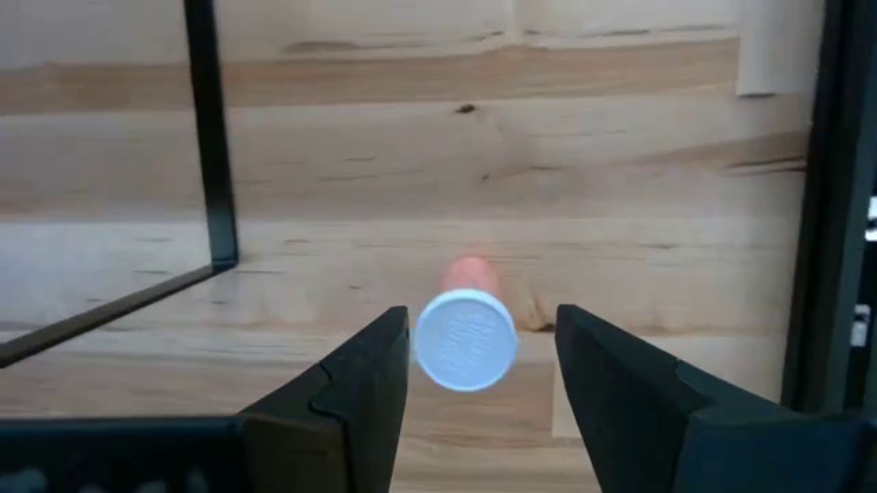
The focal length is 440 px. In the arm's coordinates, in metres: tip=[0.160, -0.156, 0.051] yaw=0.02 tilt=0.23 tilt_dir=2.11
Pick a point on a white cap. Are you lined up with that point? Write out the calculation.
White cap: at (466, 336)
Going straight down, the gripper lands at: (489, 321)
Offset right in the image: about -0.005 m
Offset up in the image: about -0.003 m
Image right, in the arm's axes = (cos(yaw), sin(yaw)) = (cos(0.02), sin(0.02)) = (1.000, 0.020)
Image up, in the arm's axes = (-sin(yaw), cos(yaw)) = (-0.020, 1.000)
Move = offset right * image right + offset up * image up = -0.005 * (1.000, 0.020) + (-0.003) * (-0.020, 1.000) = (-0.005, -0.003) m
Target = tip + move = (0.160, -0.156) + (-0.005, -0.003) = (0.155, -0.159) m
Distance to move = sqrt((-0.005)^2 + (-0.003)^2) = 0.006 m
Lined up (within 0.02 m)? 0.006 < 0.02, so yes
